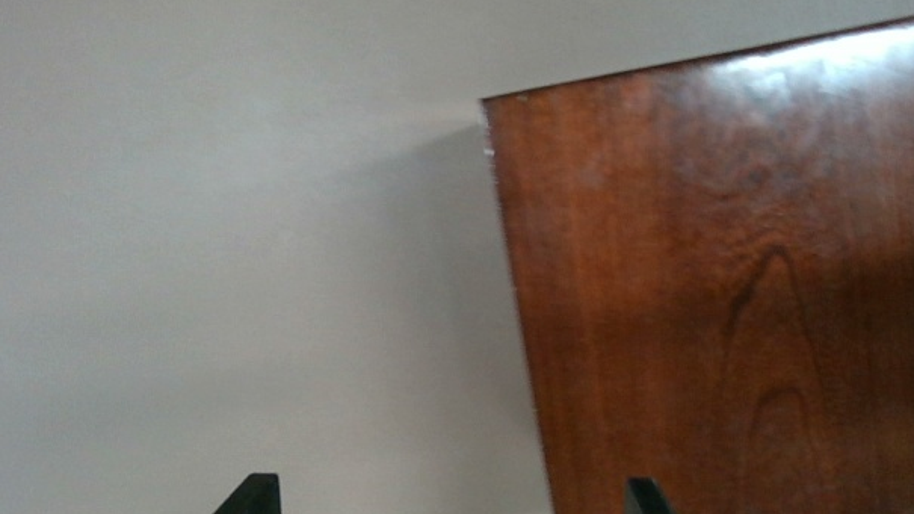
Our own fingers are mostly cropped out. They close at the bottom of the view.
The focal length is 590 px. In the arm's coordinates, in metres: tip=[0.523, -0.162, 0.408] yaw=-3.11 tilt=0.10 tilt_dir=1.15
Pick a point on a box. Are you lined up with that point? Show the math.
Box: pixel (741, 309)
Where the gripper would land: (496, 274)
Gap right in the picture ~ 0.155 m
Gap up in the picture ~ 0.011 m, ignoring height (the point only appears below the landing spot because of the viewpoint)
Picture right, in the arm's axes = (cos(yaw), sin(yaw)) = (cos(-3.11), sin(-3.11)) = (-1.000, -0.032)
Picture up, in the arm's axes = (-sin(yaw), cos(yaw)) = (0.032, -1.000)
Move = gap right * picture right + gap up * picture up = 0.155 * (-1.000, -0.032) + 0.011 * (0.032, -1.000) = (-0.155, -0.016) m
Target = tip + move = (0.523, -0.162) + (-0.155, -0.016) = (0.368, -0.178) m
Distance to move = sqrt((-0.155)**2 + (-0.016)**2) = 0.156 m
Lined up (within 0.02 m)? 0.156 >= 0.02, so no
